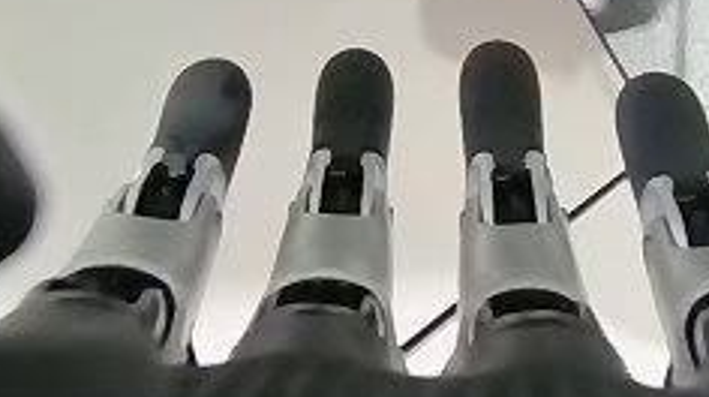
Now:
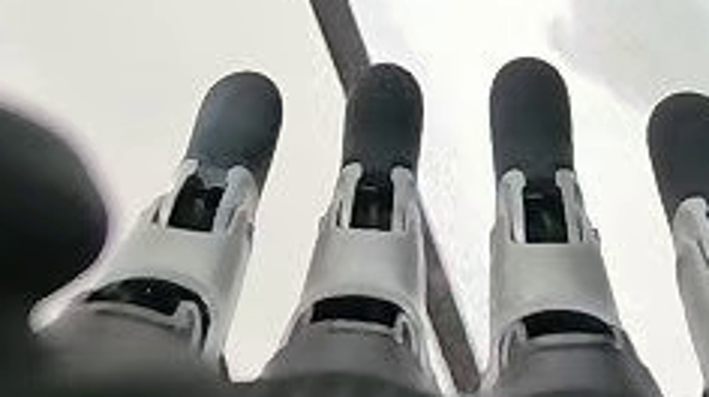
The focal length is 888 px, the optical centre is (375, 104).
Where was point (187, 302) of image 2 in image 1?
on the gripper
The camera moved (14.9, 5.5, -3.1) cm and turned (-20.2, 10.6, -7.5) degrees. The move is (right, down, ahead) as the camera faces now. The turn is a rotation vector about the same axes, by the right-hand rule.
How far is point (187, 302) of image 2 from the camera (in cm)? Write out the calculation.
In image 1: it moves with the camera, so can't triangulate
Depth ≈ 10.0 cm
